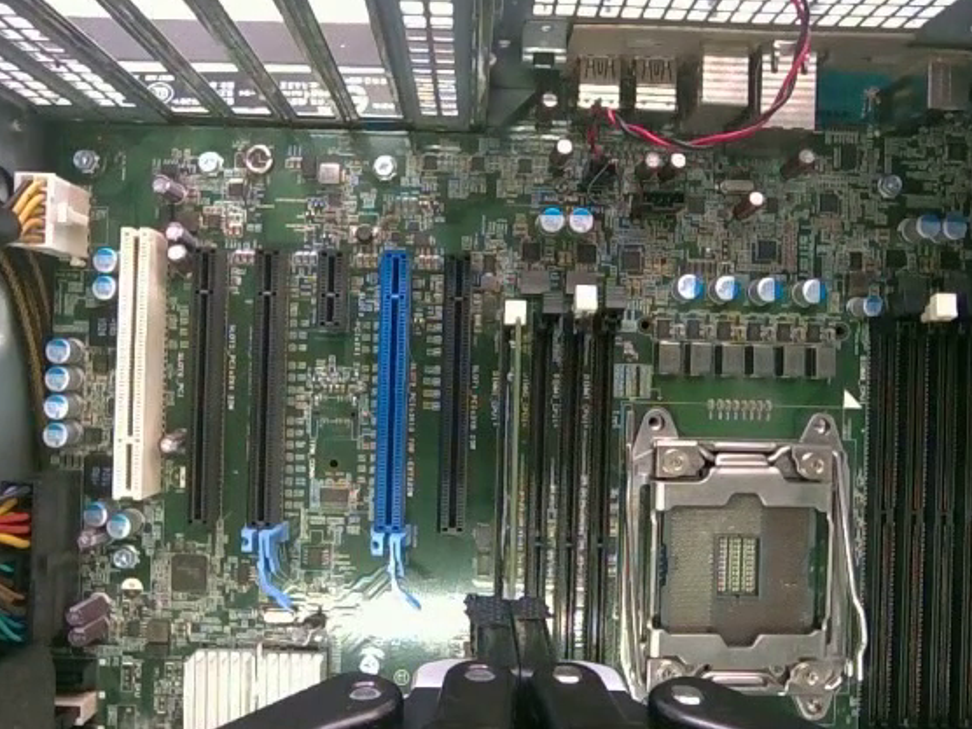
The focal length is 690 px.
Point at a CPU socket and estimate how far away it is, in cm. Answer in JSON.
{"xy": [736, 546], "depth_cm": 23.0}
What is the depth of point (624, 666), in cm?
23.0
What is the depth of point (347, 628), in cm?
23.1
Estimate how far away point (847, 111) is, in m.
0.23
